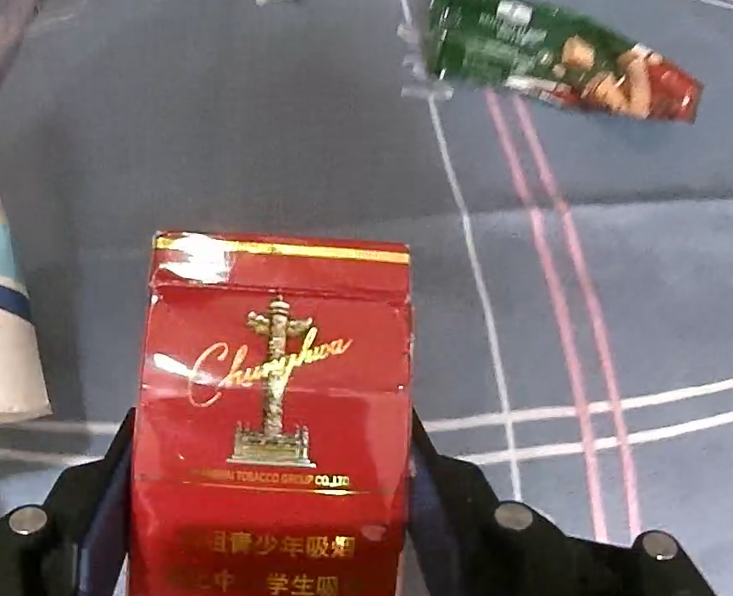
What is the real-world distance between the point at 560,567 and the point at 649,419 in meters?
0.129

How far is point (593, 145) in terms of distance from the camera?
227mm

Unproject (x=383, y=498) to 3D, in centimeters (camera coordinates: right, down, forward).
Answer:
(0.4, 4.0, 9.9)

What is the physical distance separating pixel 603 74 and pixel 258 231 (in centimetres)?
17.8

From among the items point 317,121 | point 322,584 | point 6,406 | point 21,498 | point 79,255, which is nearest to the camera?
point 322,584

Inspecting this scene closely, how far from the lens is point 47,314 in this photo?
0.191 metres

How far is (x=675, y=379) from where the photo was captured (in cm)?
17.7

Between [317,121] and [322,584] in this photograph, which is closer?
[322,584]

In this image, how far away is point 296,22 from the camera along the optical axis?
27.1 centimetres

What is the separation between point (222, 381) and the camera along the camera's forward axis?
96mm

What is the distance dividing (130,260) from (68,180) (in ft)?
0.223

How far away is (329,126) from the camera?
232 millimetres

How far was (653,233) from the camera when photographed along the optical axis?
0.205 metres

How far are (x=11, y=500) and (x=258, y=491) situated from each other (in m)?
0.137

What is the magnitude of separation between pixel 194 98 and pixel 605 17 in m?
0.261

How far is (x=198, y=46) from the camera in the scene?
26.5cm

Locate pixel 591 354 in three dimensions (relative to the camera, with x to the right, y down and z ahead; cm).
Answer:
(8.6, 2.1, 18.3)

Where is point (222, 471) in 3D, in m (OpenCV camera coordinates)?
(-0.027, 0.034, 0.093)

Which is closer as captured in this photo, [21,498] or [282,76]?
[21,498]

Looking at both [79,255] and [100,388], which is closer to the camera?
[100,388]

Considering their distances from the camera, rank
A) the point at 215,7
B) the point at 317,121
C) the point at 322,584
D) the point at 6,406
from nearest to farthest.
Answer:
1. the point at 322,584
2. the point at 6,406
3. the point at 317,121
4. the point at 215,7

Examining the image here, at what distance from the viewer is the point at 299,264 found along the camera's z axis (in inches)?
4.08

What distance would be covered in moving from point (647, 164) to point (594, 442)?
138 mm
